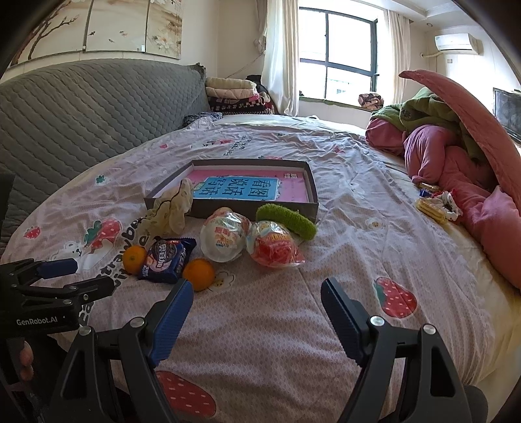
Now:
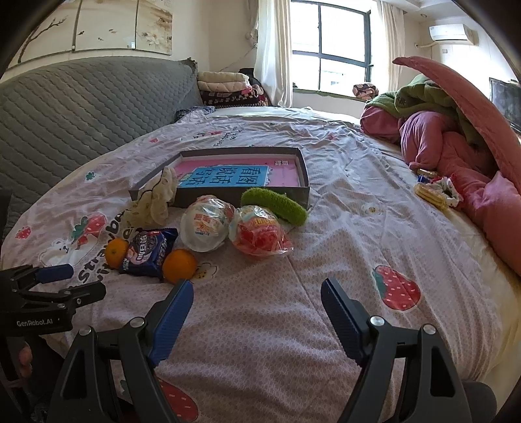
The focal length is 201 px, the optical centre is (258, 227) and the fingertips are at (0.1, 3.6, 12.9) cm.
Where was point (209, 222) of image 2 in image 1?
[228, 235]
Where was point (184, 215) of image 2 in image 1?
[203, 227]
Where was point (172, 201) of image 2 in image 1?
[188, 212]
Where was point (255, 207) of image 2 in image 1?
[271, 222]
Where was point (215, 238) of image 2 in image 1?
[233, 250]
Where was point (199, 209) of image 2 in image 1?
[219, 223]
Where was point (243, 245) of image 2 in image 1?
[260, 258]
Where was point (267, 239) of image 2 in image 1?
[282, 253]
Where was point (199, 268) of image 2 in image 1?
[216, 276]
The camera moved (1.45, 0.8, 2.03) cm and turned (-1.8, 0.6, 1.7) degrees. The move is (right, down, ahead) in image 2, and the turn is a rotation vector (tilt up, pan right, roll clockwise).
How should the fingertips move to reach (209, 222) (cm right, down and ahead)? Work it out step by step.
Match in image 1: (228, 235)
Lens distortion: too large to triangulate
Estimated depth ≈ 19.2 cm
Right of the camera = (x - centre x) * depth / focal length = (209 - 258) * 19.2 / 201 = -4.7 cm
Down from the camera = (y - centre y) * depth / focal length = (222 - 227) * 19.2 / 201 = -0.5 cm
From the fingertips = (right, down, depth) - fingertips = (-4.7, -0.5, 19.2) - (0.1, 3.6, 12.9) = (-4.8, -4.1, 6.3) cm
Between the fingers? no
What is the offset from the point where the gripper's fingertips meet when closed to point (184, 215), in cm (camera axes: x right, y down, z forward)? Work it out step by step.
Match in image 1: (203, 227)
Lens distortion: too large to triangulate
Estimated depth ≈ 20.6 cm
Right of the camera ≈ -8.0 cm
Down from the camera ≈ -1.3 cm
From the fingertips = (right, down, depth) - fingertips = (-8.0, -1.3, 20.6) - (0.1, 3.6, 12.9) = (-8.1, -4.9, 7.7) cm
Between the fingers? no
